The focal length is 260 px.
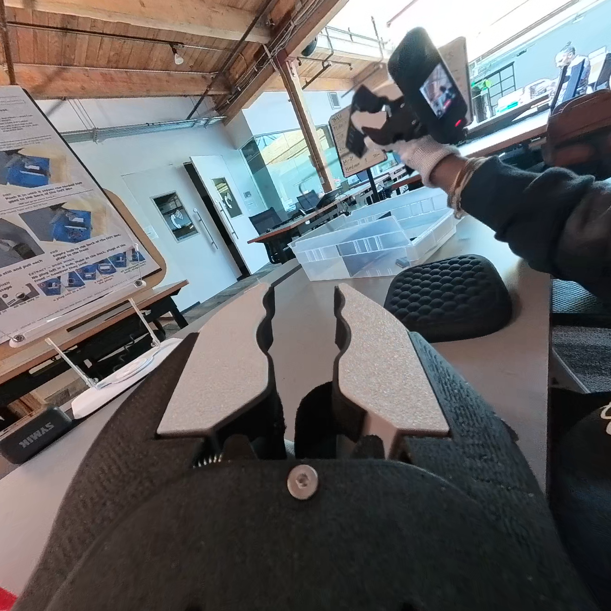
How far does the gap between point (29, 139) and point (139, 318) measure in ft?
4.260

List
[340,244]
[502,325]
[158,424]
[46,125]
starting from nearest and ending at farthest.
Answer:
[158,424] < [502,325] < [340,244] < [46,125]

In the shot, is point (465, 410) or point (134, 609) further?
point (465, 410)

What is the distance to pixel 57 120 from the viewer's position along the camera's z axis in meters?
3.532

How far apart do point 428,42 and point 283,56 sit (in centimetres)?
518.8

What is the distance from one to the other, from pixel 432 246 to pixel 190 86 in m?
5.622

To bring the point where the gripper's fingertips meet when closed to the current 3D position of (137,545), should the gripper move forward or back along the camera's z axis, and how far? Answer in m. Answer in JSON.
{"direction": "back", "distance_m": 0.102}

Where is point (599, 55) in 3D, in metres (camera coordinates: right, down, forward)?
(4.408, -3.754, 3.845)

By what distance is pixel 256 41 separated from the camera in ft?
12.194

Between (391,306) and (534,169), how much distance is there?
2.130 meters

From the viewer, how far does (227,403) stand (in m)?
0.068

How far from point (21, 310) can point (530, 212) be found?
2.434 ft

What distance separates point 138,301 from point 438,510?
203.7 cm

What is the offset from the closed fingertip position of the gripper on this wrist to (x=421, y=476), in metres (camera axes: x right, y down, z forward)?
(0.023, 0.043, -0.093)

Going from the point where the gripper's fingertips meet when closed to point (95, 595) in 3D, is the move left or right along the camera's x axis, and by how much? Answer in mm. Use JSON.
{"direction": "left", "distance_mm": 30}

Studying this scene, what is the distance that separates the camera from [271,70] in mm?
4222

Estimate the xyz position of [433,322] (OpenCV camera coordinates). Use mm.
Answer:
(127, 16, 253)

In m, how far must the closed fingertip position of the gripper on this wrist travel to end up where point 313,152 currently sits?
5.109

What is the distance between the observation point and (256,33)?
12.042ft

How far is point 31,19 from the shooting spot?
8.267ft

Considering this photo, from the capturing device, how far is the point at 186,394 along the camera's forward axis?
7.1 centimetres

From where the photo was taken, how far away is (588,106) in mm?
1284

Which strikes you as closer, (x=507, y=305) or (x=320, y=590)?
(x=320, y=590)

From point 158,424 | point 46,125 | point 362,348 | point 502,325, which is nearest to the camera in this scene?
point 158,424

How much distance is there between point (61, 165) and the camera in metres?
0.507

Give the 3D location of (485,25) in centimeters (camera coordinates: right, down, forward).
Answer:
(313.7, -487.5, 446.0)

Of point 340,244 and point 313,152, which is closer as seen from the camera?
point 340,244
